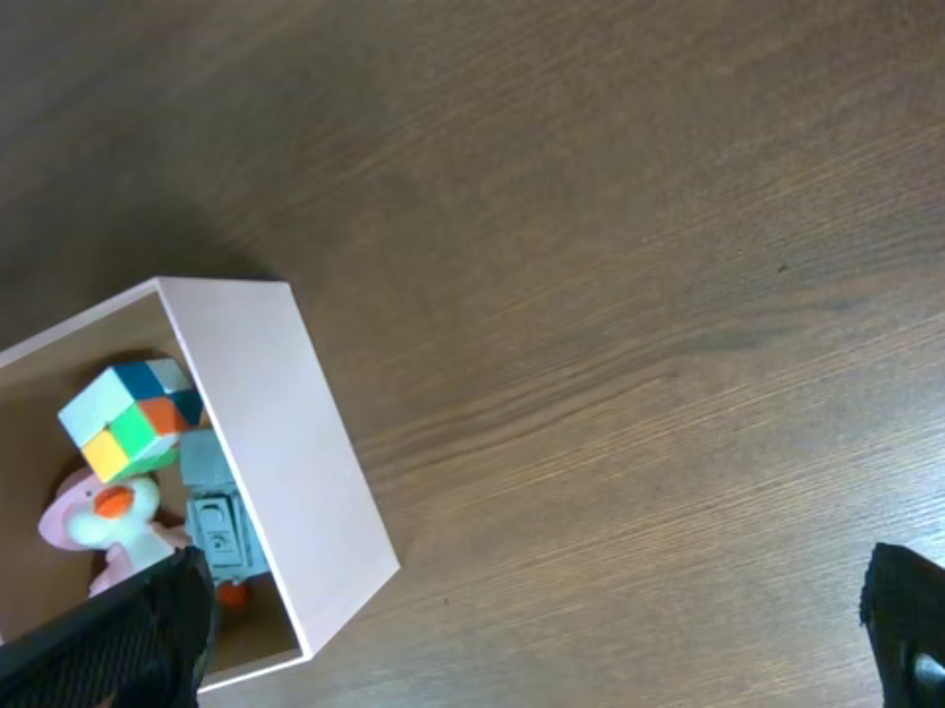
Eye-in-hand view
From the camera's perspective, if the gripper moves sideways to knock the colourful cube near x=128, y=413 aside, is the gripper side closest to the colourful cube near x=128, y=413 its left or right? Return JSON. -> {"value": "left"}
Suppose you stand behind the camera facing the same way. Which shoulder, left or right, is the colourful cube near x=128, y=413 closer to? Return JSON. -> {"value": "left"}
